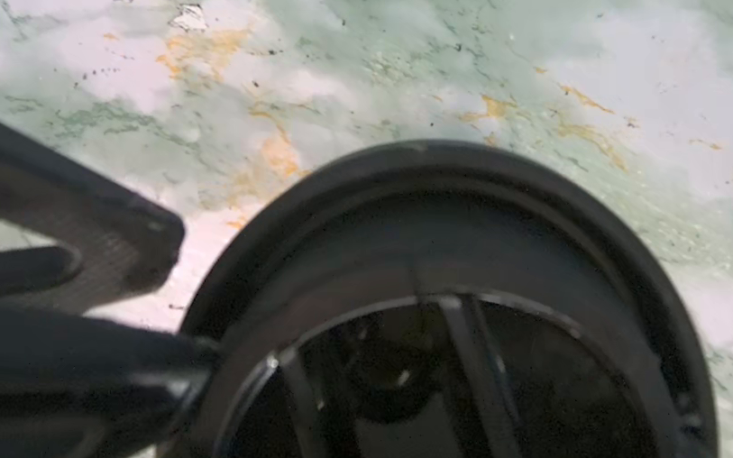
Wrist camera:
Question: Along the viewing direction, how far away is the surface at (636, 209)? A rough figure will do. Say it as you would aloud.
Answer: one hundred ninety-four millimetres

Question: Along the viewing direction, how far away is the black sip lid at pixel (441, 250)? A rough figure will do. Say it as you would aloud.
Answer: eighty-two millimetres

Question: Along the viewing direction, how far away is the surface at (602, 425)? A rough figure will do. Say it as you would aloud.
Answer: eighty-five millimetres

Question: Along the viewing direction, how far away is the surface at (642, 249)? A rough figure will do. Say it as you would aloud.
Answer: ninety-one millimetres

